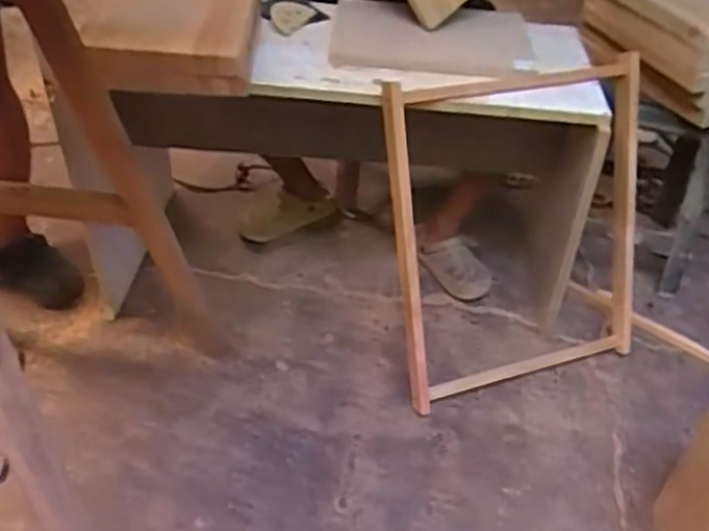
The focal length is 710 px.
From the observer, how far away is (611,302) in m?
1.49

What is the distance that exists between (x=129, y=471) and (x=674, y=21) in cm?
125.0

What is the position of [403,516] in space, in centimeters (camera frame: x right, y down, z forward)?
(8.1, 42.0, 115.0)

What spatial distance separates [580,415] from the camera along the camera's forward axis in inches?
52.47

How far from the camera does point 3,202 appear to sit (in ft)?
3.82

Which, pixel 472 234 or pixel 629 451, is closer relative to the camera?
pixel 629 451

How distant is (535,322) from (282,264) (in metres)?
0.57

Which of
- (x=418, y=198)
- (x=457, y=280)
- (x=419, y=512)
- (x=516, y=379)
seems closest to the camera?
(x=419, y=512)

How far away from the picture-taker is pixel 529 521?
114.7 cm

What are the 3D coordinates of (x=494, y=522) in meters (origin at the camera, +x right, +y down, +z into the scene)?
(0.233, 0.428, 1.139)

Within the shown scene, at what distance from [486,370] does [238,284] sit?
1.901ft

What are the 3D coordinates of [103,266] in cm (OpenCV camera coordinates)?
(-54.0, 0.6, 158.0)

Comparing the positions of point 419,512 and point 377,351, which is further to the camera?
point 377,351

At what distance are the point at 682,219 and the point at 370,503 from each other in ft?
2.95

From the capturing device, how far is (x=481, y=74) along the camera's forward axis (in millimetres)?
1195

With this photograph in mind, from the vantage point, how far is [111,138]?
3.729 ft

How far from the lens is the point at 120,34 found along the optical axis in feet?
3.66

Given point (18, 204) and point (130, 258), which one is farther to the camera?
point (130, 258)

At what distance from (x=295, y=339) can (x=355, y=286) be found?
0.20m

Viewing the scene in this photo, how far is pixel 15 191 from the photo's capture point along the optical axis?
114.9cm

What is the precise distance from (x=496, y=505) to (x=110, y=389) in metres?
0.75

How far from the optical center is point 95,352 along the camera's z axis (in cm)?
142.1

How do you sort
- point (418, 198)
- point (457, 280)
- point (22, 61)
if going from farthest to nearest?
1. point (22, 61)
2. point (418, 198)
3. point (457, 280)
